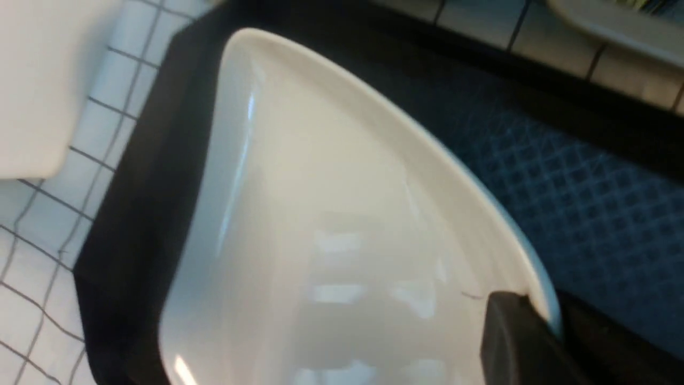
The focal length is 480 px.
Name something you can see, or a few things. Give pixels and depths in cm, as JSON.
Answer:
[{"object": "tray", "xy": [588, 176], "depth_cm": 27.6}]

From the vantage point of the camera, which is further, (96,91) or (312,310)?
(96,91)

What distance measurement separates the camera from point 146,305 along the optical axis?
33.3 cm

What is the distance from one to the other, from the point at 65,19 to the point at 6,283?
0.20 metres

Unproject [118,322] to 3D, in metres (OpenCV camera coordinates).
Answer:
(-0.160, 0.083, 0.334)

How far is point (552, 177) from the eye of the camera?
0.28 m

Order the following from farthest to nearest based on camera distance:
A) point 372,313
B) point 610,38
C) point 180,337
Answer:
1. point 180,337
2. point 372,313
3. point 610,38

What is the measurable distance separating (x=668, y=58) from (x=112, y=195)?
1.053ft

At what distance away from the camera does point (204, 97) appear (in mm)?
321

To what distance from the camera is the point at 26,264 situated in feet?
1.20

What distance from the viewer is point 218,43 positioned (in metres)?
0.32

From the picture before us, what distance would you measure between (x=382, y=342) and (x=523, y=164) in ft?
0.43

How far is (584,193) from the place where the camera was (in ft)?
0.91

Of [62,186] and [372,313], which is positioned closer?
[372,313]

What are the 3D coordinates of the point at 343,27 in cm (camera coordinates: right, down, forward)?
(-0.6, -11.3, 31.6)

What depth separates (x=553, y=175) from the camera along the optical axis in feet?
0.92

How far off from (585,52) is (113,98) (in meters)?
0.32

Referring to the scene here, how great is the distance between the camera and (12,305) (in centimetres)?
36.4
